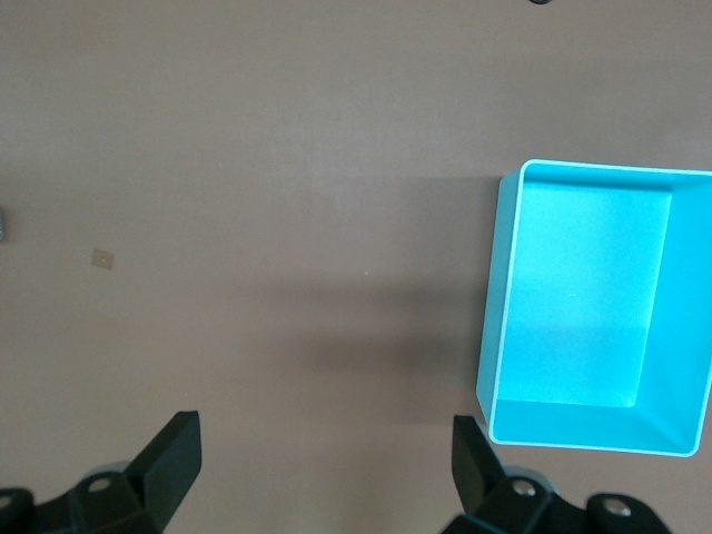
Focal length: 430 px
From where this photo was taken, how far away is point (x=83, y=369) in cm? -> 59.3
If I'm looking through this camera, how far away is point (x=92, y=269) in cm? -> 57.2
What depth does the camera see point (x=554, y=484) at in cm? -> 59.7
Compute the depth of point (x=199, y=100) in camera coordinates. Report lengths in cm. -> 53.9
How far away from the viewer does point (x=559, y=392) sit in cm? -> 57.5
